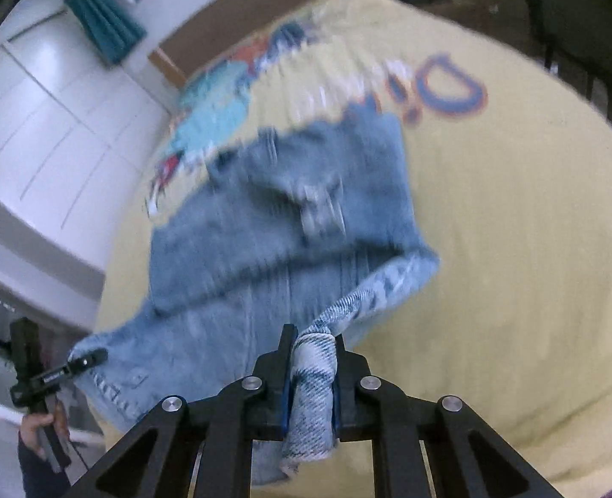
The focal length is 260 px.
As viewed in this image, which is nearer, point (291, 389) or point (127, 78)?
point (291, 389)

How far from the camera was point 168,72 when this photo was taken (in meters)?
1.414

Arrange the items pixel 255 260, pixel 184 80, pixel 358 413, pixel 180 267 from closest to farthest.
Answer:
1. pixel 358 413
2. pixel 255 260
3. pixel 180 267
4. pixel 184 80

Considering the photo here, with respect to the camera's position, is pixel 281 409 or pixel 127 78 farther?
pixel 127 78

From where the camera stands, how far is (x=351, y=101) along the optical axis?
1.455 feet

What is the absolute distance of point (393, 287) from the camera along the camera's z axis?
14.2 centimetres

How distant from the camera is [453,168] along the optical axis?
270mm

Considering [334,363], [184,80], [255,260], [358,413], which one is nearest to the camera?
[358,413]

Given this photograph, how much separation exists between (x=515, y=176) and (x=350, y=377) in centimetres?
29.5

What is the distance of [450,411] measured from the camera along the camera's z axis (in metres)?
0.057

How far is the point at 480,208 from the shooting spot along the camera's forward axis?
0.234 m

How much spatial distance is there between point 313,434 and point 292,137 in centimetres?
45.2

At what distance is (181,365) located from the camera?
34.5 centimetres

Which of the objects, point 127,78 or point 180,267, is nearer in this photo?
point 180,267

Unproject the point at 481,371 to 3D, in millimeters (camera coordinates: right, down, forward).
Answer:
(151, 103, 172)

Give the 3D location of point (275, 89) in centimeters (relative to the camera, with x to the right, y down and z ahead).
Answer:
(-9.2, -46.8, 66.7)

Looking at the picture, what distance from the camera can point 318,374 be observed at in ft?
0.270

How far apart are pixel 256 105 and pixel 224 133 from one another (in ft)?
0.399

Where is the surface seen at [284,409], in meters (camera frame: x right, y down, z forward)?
(-0.007, 0.048, 0.068)

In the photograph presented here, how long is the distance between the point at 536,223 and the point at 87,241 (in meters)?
1.577

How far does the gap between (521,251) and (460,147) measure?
0.517 ft

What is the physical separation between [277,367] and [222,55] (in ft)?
5.778

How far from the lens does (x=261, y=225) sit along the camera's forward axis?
37.8 cm
